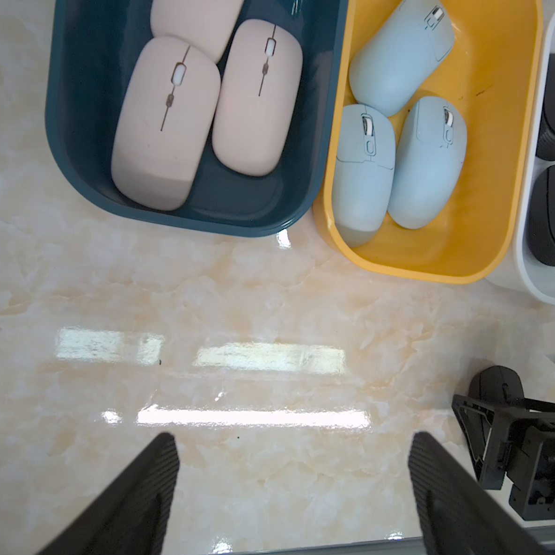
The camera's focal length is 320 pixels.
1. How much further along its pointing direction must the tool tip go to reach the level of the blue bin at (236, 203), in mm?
roughly 196 mm
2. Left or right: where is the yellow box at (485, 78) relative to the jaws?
right
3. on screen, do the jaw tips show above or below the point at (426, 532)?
above
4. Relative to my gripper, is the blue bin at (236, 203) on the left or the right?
left
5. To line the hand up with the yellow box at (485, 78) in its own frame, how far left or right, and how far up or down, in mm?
175 mm to the right, 108 mm up
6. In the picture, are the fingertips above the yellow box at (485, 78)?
no
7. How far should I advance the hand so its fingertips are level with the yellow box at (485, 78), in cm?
roughly 27.3 cm
